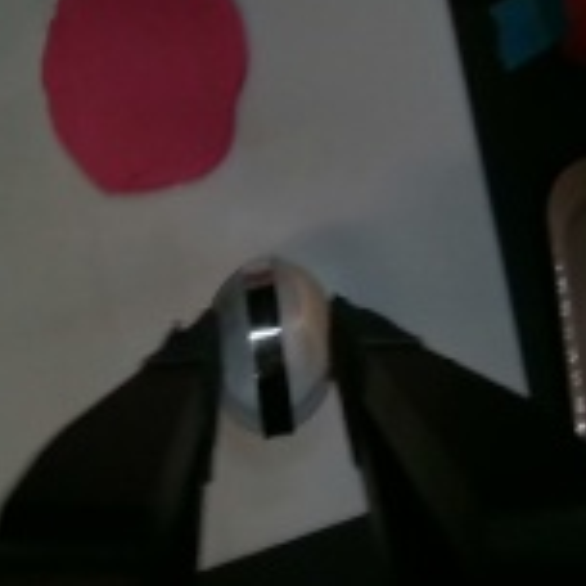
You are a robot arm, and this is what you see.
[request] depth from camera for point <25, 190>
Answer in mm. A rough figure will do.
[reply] It's 259 mm away.
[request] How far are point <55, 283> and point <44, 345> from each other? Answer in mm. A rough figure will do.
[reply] Somewhere around 22 mm.
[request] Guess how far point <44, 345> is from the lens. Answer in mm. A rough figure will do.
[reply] Looks like 264 mm.
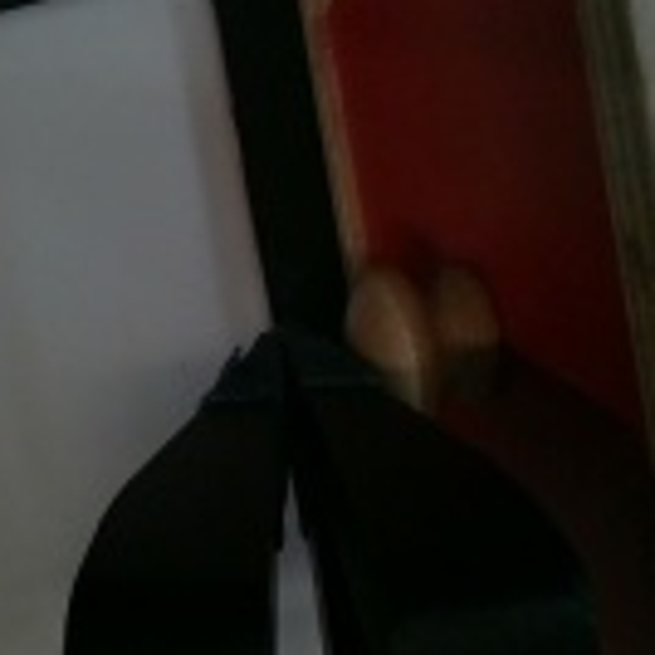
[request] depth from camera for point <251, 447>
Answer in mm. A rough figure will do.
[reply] It's 99 mm away.
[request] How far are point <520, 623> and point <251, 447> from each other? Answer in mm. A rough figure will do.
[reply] Somewhere around 39 mm.
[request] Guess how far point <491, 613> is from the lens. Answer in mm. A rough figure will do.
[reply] Looks like 74 mm.
